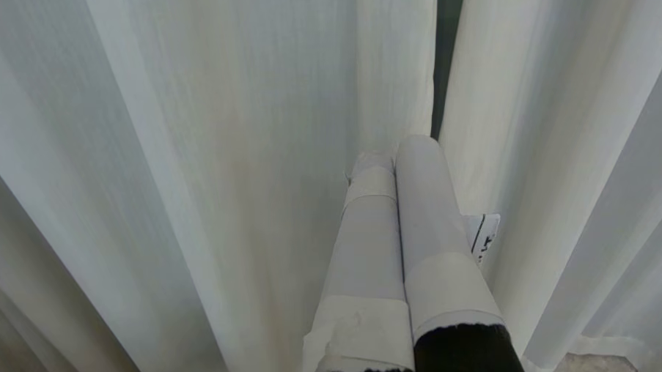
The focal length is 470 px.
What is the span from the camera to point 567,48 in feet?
1.259

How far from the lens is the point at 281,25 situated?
1.283 ft

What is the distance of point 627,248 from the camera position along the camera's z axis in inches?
23.20

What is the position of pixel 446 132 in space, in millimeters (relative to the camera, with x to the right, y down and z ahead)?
(107, -49, 432)

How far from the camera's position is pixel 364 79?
407 mm

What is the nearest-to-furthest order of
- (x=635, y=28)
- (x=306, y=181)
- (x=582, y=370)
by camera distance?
(x=635, y=28)
(x=306, y=181)
(x=582, y=370)

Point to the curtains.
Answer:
(215, 110)

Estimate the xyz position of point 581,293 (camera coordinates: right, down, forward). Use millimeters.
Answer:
(362, 155, 658)

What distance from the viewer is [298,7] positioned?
0.382 m

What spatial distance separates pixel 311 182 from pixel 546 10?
26.7 centimetres

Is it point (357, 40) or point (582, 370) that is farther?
point (582, 370)

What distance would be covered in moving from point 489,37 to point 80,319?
1.999ft

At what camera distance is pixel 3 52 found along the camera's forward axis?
1.299 ft

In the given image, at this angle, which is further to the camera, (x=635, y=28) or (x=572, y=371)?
(x=572, y=371)

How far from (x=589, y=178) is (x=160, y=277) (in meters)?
0.493

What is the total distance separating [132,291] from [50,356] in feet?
0.652

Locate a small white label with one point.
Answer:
[484, 233]

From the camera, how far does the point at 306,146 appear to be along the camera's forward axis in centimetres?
46.5

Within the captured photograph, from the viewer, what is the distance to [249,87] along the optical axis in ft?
1.377
